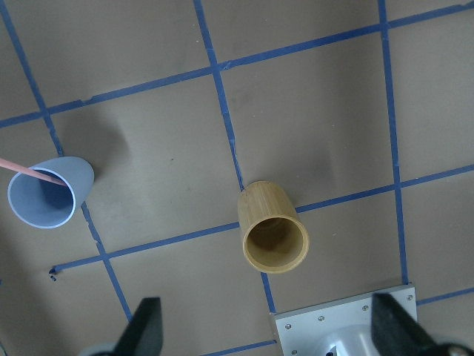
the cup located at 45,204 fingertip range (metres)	0.401
